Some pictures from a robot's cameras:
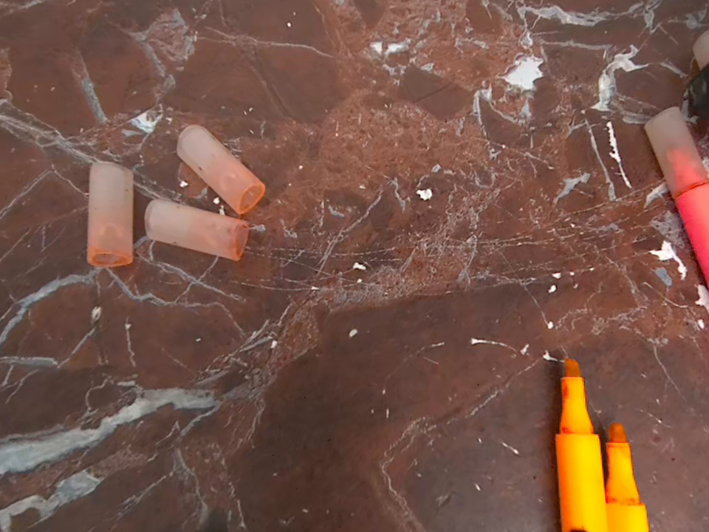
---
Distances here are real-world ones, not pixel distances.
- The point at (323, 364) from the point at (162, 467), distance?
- ~6.6 centimeters
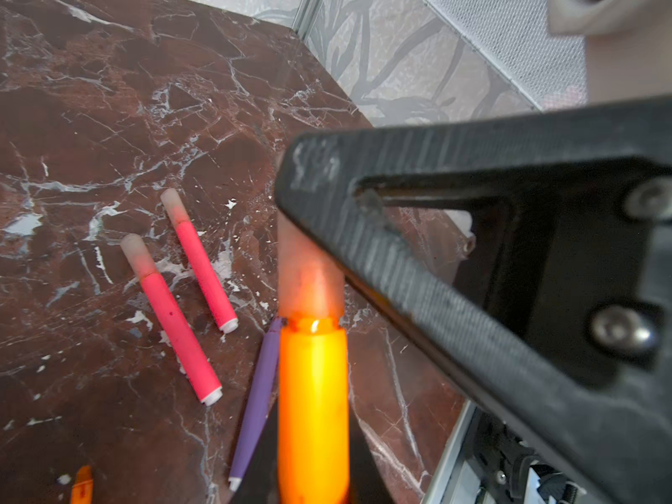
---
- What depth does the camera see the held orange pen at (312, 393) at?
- ~5.6 centimeters
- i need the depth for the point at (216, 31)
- ~46.6 centimeters
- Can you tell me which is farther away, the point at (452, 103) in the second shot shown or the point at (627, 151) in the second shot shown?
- the point at (452, 103) in the second shot shown
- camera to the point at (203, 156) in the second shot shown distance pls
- ~30.7 centimeters
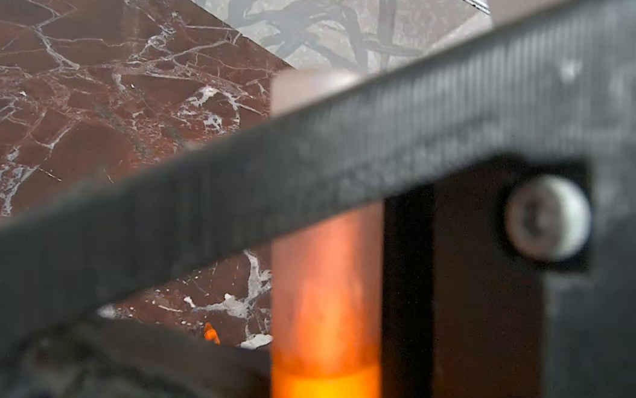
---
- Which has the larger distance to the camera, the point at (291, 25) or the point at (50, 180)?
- the point at (291, 25)
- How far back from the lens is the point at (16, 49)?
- ~43.7 centimeters
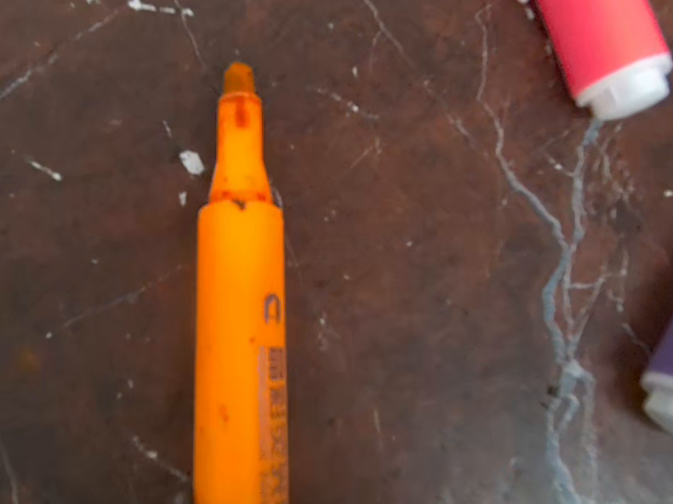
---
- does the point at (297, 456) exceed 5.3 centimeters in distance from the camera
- yes
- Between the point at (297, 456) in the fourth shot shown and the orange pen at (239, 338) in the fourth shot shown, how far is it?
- ~2.6 centimeters
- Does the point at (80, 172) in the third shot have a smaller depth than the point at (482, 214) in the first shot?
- no
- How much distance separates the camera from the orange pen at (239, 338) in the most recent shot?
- ~9.1 centimeters
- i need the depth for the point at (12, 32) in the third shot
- ~45.4 centimeters
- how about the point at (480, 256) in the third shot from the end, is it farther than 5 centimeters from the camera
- yes
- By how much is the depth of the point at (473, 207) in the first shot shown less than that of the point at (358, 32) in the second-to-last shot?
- 44.3 centimeters
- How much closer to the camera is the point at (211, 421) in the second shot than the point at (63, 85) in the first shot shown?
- 3.9 centimeters
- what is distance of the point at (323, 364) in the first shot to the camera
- ~19.3 centimeters
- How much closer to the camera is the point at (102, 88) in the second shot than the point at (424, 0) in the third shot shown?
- 31.6 centimeters
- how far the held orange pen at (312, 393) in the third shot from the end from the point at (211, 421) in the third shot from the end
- ~17.7 centimeters
